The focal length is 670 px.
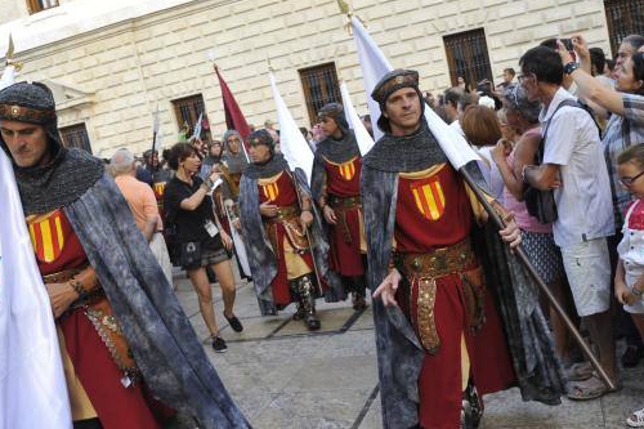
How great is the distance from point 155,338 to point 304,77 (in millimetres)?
15693

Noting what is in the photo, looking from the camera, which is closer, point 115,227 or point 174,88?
point 115,227

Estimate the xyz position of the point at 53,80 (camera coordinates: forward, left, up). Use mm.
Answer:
(19908, 7848, 3907)

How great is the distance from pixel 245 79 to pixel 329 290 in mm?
12672

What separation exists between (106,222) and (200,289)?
11.2ft

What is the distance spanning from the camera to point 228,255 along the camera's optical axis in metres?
6.64

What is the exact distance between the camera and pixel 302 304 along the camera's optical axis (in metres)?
6.56

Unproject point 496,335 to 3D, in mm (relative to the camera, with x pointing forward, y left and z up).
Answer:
(3502, -930, -646)

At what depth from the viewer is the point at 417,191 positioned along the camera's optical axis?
325 centimetres

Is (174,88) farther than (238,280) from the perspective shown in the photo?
Yes

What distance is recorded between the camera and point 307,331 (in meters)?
6.26

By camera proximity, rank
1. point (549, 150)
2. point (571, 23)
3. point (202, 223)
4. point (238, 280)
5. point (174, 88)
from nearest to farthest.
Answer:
point (549, 150), point (202, 223), point (238, 280), point (571, 23), point (174, 88)

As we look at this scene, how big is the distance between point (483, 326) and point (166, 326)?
63.5 inches

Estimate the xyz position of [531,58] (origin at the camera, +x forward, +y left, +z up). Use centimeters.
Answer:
(376, -118, 88)

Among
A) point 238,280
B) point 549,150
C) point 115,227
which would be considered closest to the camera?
point 115,227

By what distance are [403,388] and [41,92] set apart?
219cm

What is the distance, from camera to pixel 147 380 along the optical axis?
9.53 feet

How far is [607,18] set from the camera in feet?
50.7

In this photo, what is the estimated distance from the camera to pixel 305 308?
651 centimetres

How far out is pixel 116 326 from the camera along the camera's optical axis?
117 inches

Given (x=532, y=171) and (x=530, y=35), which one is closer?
(x=532, y=171)

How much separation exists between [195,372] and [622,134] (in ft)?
9.13

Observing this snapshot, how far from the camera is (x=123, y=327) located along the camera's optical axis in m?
2.89
